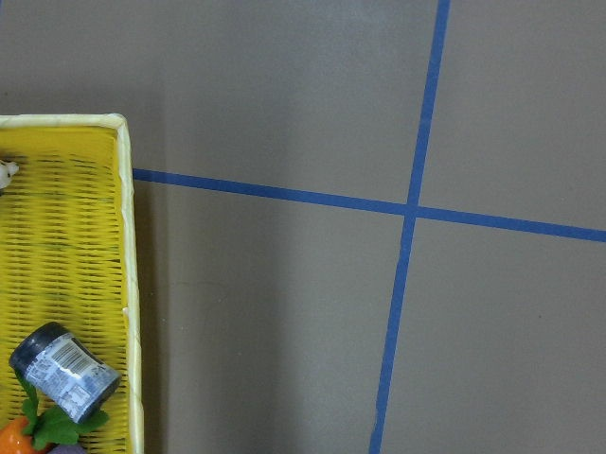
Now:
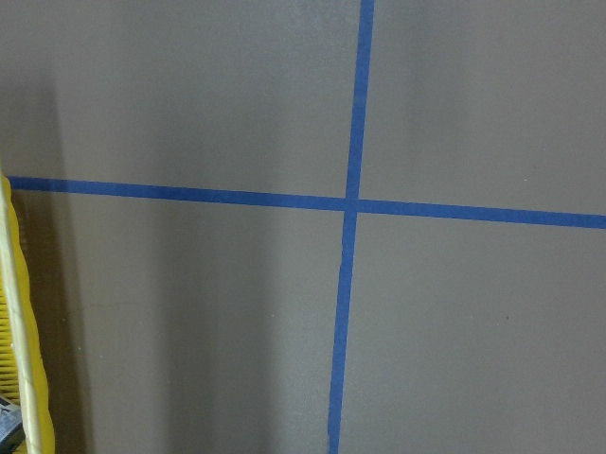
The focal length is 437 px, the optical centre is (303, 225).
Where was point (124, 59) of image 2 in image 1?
[224, 72]
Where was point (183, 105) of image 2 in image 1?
[272, 115]
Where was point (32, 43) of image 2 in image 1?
[145, 53]
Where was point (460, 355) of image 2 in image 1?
[496, 346]
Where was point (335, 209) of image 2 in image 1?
[397, 213]
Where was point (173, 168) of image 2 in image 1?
[259, 169]
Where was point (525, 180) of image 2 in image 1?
[562, 199]
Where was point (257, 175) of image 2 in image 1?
[331, 179]
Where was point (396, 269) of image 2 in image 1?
[445, 268]
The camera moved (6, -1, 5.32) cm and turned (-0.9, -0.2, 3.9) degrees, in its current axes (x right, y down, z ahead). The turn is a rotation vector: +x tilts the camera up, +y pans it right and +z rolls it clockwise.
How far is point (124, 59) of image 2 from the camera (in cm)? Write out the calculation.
Match in image 1: (224, 72)
Lens distortion: small
Without the rotation = (224, 72) rotated by (0.9, 0.2, -3.9) degrees = (215, 70)
Disparity in x = 215 - 124 = 91 px
Pixels from centre = 215 - 303 = -88 px
Depth = (focal length * move right - pixels from centre * move ahead) / disparity = (437 * 6 - (-88) * 5.32) / 91 = (2622 - (-468.16)) / 91 = 3090.16 / 91 = 34.0 cm
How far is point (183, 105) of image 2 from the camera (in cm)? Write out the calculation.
Match in image 1: (272, 115)
Lens distortion: small
Without the rotation = (272, 115) rotated by (0.9, 0.2, -3.9) degrees = (266, 110)
Disparity in x = 266 - 183 = 83 px
Pixels from centre = 266 - 303 = -37 px
Depth = (focal length * move right - pixels from centre * move ahead) / disparity = (437 * 6 - (-37) * 5.32) / 83 = (2622 - (-196.84)) / 83 = 2818.84 / 83 = 34.0 cm
